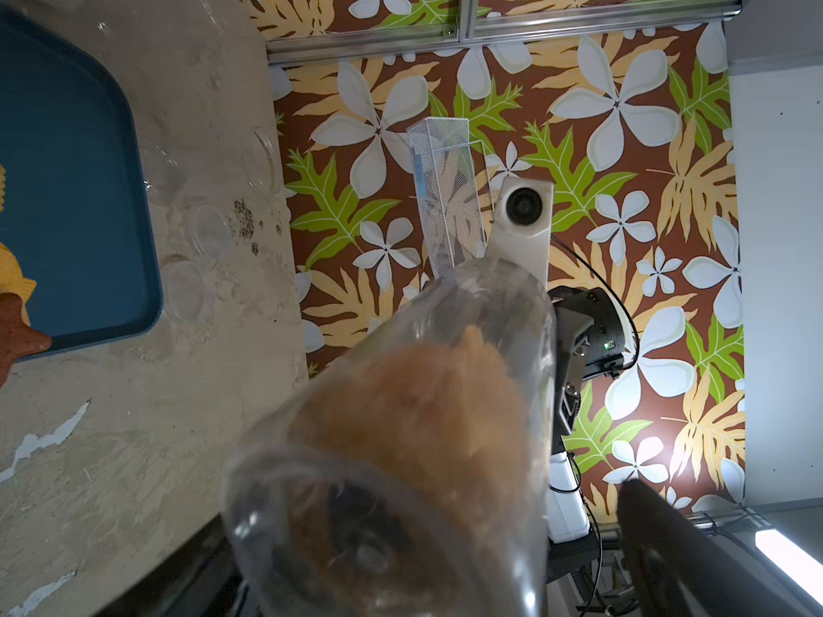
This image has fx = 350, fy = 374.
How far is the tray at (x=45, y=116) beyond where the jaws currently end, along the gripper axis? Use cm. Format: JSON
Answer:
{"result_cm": 22.6}
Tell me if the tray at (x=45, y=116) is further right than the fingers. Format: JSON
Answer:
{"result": false}
